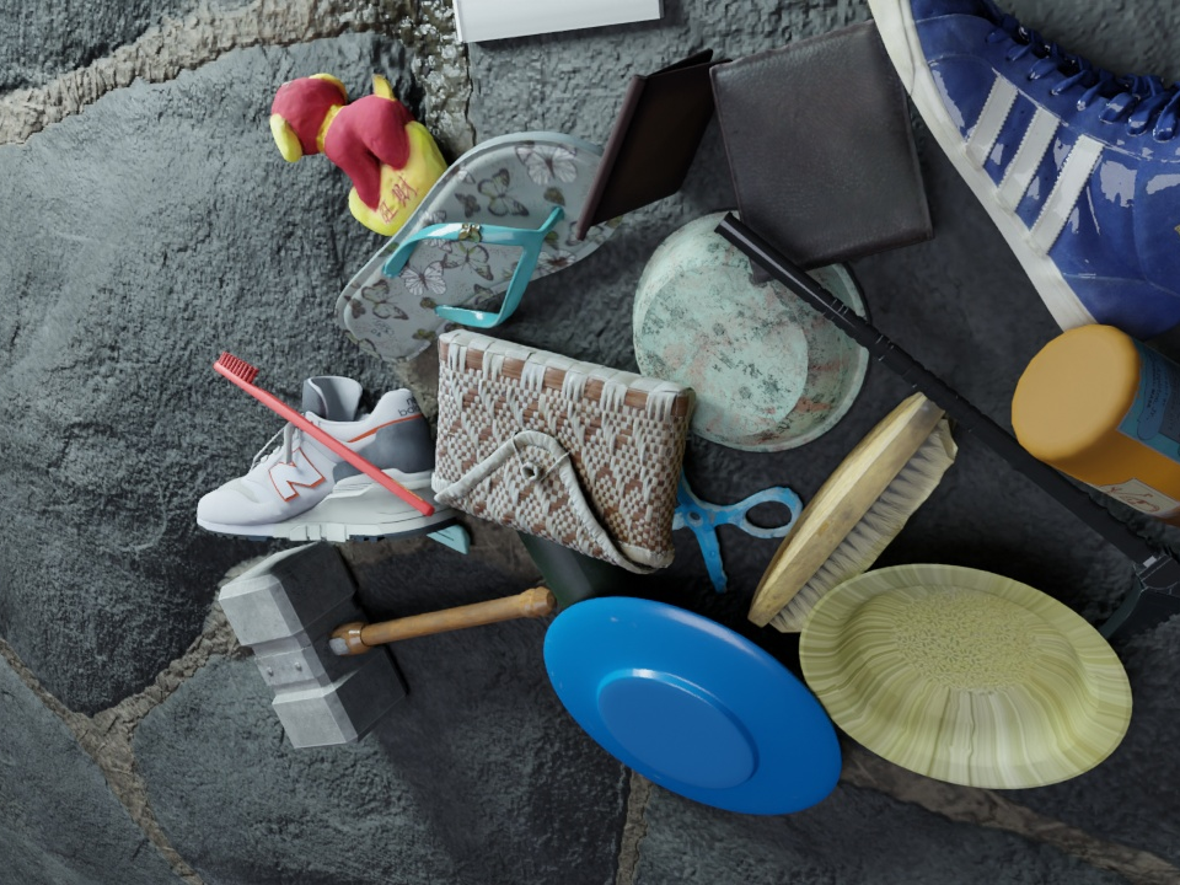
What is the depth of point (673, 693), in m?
0.78
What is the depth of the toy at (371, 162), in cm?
76.5
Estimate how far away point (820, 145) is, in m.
0.59
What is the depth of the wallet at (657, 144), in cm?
62.2
